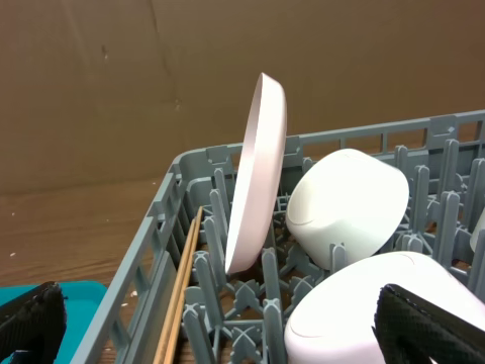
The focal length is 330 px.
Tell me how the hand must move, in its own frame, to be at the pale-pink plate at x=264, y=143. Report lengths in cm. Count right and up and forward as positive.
[2.9, 0.2, 14.1]
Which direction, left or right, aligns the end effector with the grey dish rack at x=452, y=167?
right
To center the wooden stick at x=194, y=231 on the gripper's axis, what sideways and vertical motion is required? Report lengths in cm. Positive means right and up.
[-3.4, -16.1]
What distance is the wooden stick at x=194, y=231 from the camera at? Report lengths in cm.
41.8
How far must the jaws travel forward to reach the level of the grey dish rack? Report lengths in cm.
27.3
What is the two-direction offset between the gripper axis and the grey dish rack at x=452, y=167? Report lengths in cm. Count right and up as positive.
[26.3, -6.9]
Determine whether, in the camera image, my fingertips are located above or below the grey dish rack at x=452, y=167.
below
